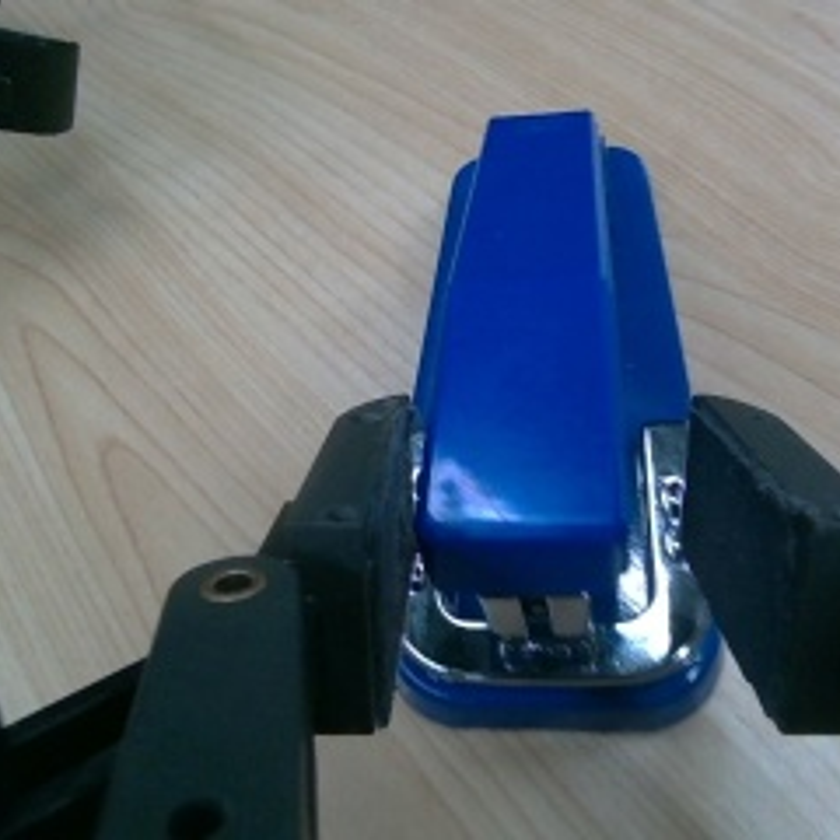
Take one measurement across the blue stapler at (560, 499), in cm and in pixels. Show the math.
Actual size ≈ 11.6 cm
Opposite edges: (560, 113), (560, 726)
Apparent size = 726 - 113 = 613 px
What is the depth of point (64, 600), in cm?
15.2
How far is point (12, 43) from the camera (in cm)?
18.4
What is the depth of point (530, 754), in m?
0.13
